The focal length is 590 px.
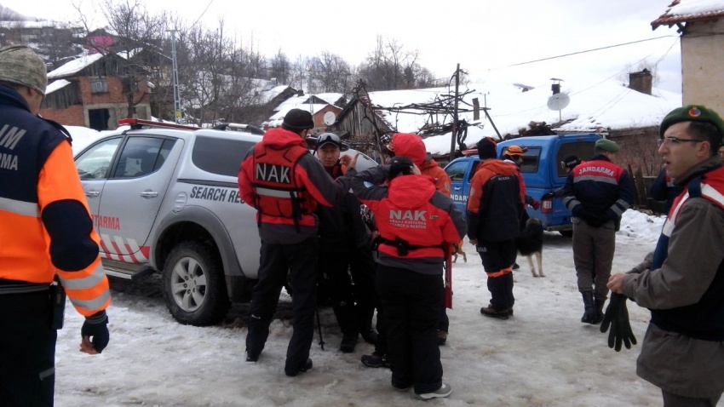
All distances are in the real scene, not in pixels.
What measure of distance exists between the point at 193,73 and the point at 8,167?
32.8m

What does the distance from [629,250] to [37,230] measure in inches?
394

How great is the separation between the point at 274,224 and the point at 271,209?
0.12 meters

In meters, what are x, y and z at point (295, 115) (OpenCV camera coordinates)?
(-0.52, -0.69, 4.65)

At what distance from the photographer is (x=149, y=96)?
39.5 metres

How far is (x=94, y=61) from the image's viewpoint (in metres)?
39.0

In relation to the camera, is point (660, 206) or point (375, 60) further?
point (375, 60)

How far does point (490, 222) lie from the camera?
621 cm

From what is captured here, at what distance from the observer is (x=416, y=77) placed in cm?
6022

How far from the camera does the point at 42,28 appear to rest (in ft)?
166

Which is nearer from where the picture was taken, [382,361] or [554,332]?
[382,361]

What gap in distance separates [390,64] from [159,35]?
1224 inches

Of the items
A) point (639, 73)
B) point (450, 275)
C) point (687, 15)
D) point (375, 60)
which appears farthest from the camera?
point (375, 60)

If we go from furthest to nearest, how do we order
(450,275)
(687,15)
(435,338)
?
(687,15), (450,275), (435,338)

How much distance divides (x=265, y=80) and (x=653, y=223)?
43.7 m

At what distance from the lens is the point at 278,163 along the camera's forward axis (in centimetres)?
450

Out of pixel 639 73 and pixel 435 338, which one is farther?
pixel 639 73

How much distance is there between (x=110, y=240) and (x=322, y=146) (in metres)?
2.65

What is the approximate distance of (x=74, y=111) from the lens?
1640 inches

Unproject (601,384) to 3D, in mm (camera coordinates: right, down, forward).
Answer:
(1805, 1363, 4453)

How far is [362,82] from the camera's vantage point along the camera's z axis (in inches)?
753

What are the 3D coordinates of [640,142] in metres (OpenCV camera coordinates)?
(10.63, -2.33, 22.61)

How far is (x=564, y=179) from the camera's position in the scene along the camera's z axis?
426 inches
